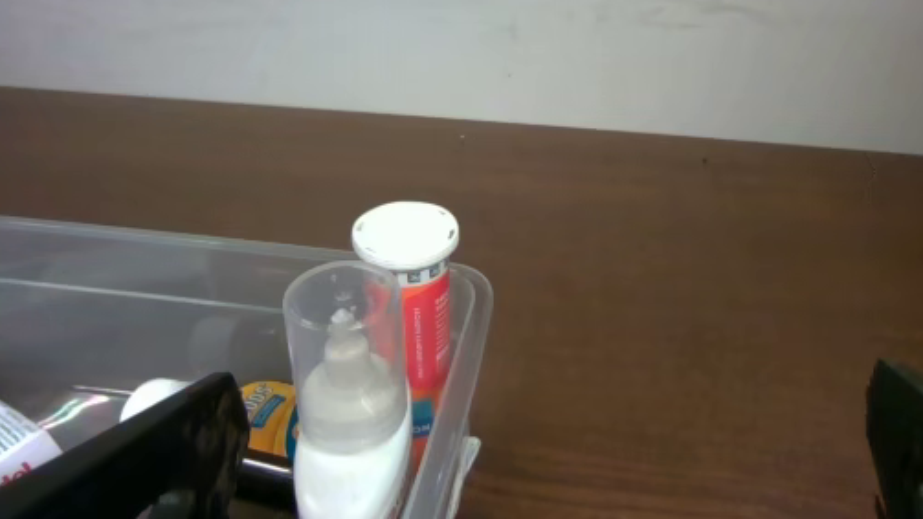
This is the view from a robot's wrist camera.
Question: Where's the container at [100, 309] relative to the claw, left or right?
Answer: Left

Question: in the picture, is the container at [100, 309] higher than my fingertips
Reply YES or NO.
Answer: YES

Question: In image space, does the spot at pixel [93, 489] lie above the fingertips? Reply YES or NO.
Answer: NO

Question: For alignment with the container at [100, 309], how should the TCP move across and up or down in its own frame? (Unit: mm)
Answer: Left by 202 millimeters, then down by 95 millimeters

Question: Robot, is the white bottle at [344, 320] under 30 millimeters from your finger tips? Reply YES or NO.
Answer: NO

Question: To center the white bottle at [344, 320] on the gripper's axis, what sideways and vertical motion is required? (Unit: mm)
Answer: Left by 49 millimeters, then down by 24 millimeters

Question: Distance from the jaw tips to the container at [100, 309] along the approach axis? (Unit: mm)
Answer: 153 millimeters

